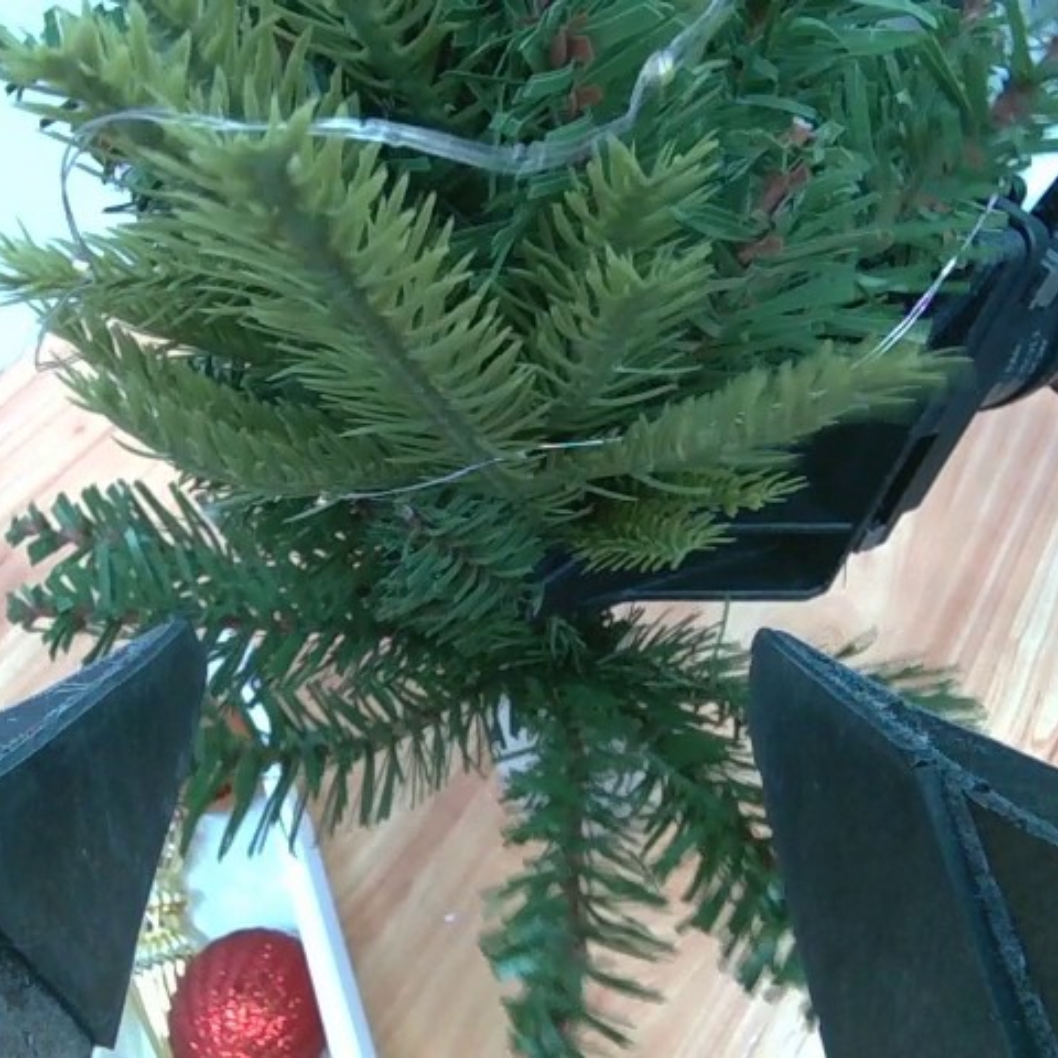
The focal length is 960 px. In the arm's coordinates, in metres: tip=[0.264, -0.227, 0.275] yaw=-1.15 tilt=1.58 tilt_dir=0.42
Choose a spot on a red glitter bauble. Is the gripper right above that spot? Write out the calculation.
Red glitter bauble: pixel (245, 995)
Where the gripper would land: (598, 1029)
Error right in the image: about -0.117 m
Error up in the image: about 0.003 m
Image right, in the arm's axes = (cos(yaw), sin(yaw)) = (cos(-1.15), sin(-1.15)) = (0.408, -0.913)
Image up, in the arm's axes = (-sin(yaw), cos(yaw)) = (0.913, 0.408)
Move = error right * image right + error up * image up = -0.117 * (0.408, -0.913) + 0.003 * (0.913, 0.408) = (-0.045, 0.108) m
Target = tip + move = (0.264, -0.227) + (-0.045, 0.108) = (0.219, -0.119) m
Distance to move = sqrt((-0.045)^2 + 0.108^2) = 0.117 m
Lined up (within 0.02 m)? 0.117 >= 0.02, so no
